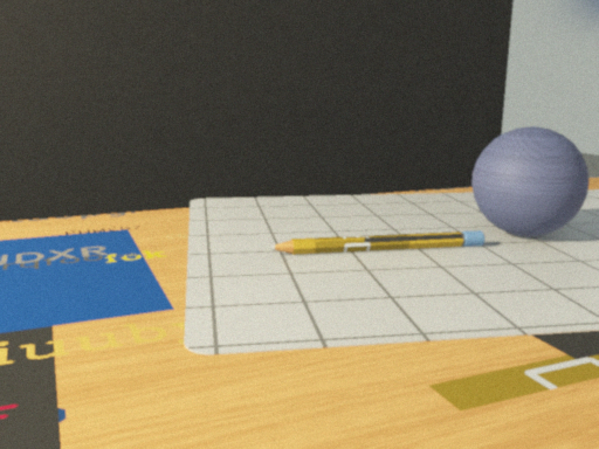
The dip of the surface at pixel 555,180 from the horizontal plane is 78 degrees.
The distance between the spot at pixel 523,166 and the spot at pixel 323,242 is 127 millimetres.
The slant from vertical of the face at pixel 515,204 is 14 degrees.
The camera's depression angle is 14 degrees.
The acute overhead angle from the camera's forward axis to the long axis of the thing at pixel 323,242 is 79 degrees.
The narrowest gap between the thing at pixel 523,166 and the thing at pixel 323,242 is 16 millimetres.
